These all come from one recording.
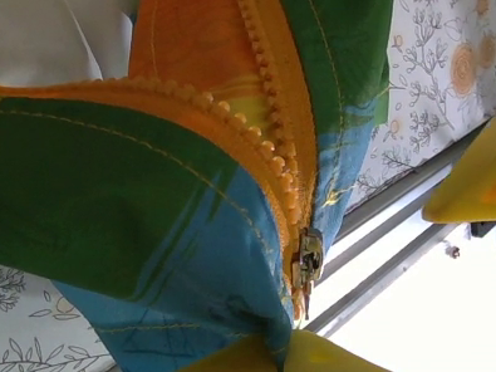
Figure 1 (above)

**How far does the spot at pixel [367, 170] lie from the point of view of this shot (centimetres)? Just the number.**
30.4

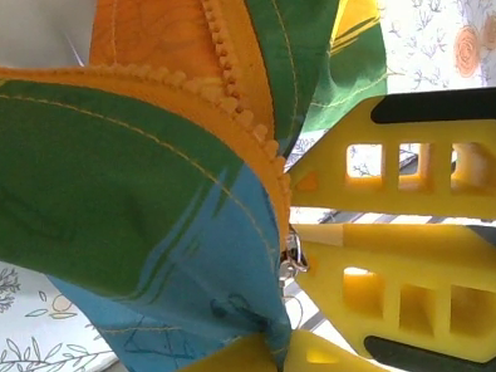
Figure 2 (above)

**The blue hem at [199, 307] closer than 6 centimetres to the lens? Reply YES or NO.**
NO

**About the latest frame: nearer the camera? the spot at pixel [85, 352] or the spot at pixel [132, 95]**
spot at pixel [132, 95]

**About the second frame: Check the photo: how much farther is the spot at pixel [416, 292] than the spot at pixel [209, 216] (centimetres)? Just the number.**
3.1

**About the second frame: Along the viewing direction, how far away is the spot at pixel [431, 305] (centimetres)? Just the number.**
10.3

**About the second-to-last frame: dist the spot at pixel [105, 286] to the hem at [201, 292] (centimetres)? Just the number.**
1.7

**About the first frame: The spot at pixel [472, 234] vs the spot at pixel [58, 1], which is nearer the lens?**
spot at pixel [58, 1]

